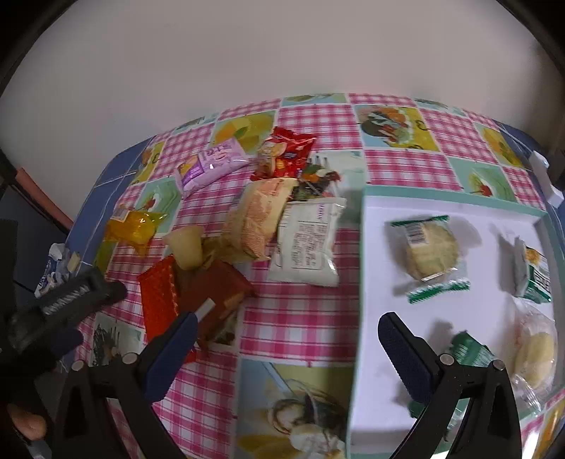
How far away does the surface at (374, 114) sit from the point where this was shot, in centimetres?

Roughly 27.9 centimetres.

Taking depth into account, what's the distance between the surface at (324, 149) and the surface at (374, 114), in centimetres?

Roughly 12.1 centimetres.

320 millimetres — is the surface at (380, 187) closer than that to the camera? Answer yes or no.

Yes.

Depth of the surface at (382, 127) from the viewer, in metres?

Roughly 0.264 metres.

